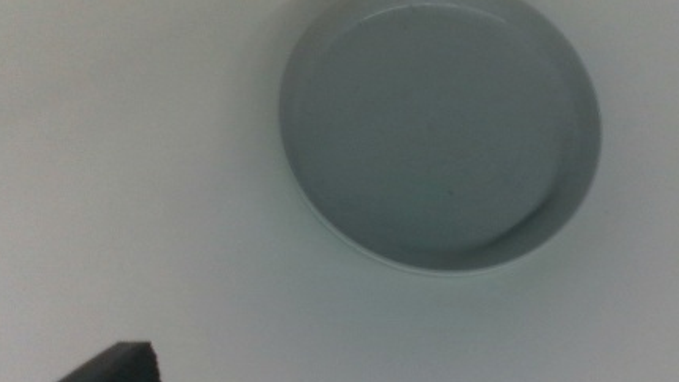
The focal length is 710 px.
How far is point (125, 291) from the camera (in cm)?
37.3
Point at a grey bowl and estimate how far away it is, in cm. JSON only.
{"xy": [441, 127], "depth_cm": 42.2}
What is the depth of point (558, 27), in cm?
46.0
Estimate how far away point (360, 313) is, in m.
0.39
